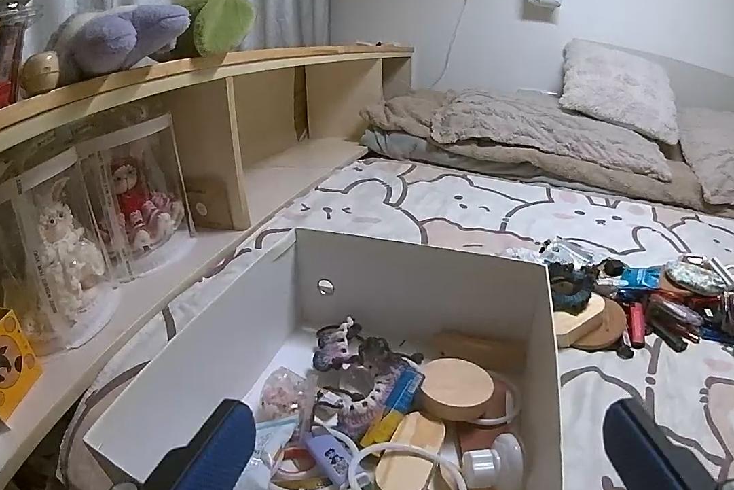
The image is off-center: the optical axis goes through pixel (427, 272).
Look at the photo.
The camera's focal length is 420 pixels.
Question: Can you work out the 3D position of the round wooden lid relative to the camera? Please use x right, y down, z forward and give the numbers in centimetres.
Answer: [2.5, 8.8, 34.6]

